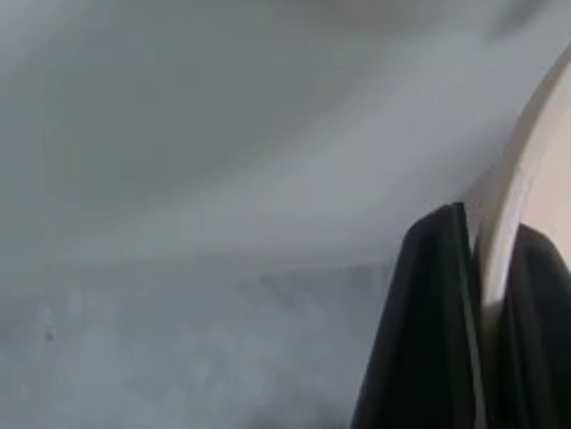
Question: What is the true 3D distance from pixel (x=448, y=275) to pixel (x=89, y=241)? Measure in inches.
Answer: 17.2 inches.

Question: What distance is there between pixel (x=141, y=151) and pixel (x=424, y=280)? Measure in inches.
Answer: 10.9 inches.

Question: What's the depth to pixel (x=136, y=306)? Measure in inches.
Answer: 29.7 inches.

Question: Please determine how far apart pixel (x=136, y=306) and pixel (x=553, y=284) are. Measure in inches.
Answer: 26.9 inches.

